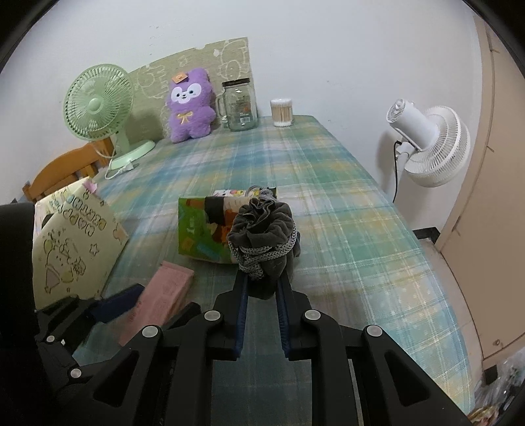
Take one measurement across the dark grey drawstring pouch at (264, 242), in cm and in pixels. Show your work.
Physical size: about 4.1 cm
Endpoints: (232, 254), (298, 231)
Size in the image = sqrt((298 - 232)^2 + (254 - 231)^2) = 70 px
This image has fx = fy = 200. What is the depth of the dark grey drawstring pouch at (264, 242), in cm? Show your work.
Depth = focal length * physical size / size in the image = 200 * 4.1 / 70 = 11.7 cm
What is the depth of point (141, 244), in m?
0.21
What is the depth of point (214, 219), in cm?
16.5
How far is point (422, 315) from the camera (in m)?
0.11
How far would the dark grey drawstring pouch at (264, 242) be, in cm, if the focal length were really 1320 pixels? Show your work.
Depth = focal length * physical size / size in the image = 1320 * 4.1 / 70 = 77.3 cm
